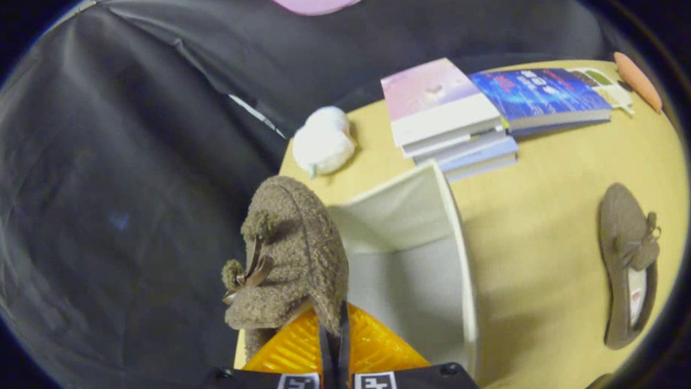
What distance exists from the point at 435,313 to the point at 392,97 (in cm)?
38.6

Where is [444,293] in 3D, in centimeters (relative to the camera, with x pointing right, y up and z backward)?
(12.5, -13.7, -26.3)

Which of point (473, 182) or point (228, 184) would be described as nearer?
point (473, 182)

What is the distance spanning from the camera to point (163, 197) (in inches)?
18.64

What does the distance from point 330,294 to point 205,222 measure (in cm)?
56.5

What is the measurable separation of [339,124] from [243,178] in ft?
1.246

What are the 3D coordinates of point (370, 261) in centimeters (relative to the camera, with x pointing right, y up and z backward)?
(3.7, -11.2, -34.4)

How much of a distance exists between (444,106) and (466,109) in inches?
1.47

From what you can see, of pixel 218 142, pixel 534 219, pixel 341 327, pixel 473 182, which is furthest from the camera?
pixel 218 142

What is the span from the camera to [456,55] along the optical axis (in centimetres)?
51.9

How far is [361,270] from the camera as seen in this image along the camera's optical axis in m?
0.345

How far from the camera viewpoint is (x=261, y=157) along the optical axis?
29.52 inches

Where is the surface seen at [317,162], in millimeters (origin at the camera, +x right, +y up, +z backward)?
(-53, 71, -460)

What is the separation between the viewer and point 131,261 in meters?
0.370

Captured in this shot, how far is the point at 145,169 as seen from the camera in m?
0.441

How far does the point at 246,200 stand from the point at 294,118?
13.66 inches

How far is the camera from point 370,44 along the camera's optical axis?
1.748 feet

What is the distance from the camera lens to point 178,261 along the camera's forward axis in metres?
0.474

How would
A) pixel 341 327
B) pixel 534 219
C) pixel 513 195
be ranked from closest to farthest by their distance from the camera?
1. pixel 341 327
2. pixel 534 219
3. pixel 513 195

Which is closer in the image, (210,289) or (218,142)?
(210,289)

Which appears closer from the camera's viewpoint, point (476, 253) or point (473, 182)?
point (476, 253)

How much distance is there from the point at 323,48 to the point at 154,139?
0.514 metres

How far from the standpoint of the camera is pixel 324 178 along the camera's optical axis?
0.517m
